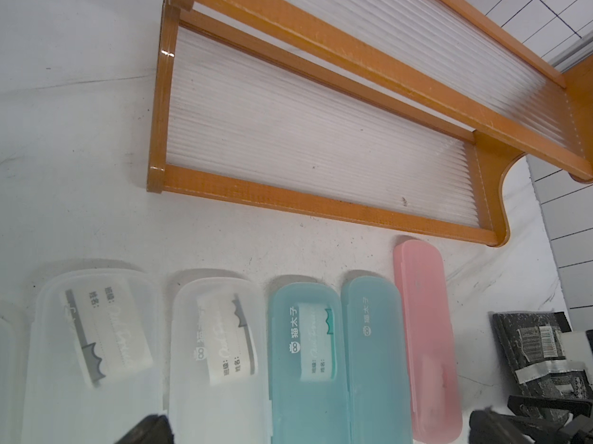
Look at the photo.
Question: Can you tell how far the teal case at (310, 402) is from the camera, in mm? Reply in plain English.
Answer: In this image, the depth of the teal case at (310, 402) is roughly 287 millimeters.

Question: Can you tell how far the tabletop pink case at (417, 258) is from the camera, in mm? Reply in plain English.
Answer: In this image, the depth of the tabletop pink case at (417, 258) is roughly 420 millimeters.

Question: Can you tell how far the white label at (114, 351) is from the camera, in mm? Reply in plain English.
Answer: In this image, the depth of the white label at (114, 351) is roughly 230 millimeters.

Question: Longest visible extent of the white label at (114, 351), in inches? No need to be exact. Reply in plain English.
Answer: The estimated length of the white label at (114, 351) is 3 inches.

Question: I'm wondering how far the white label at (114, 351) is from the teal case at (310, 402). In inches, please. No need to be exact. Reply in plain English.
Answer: The teal case at (310, 402) and the white label at (114, 351) are 6 inches apart.

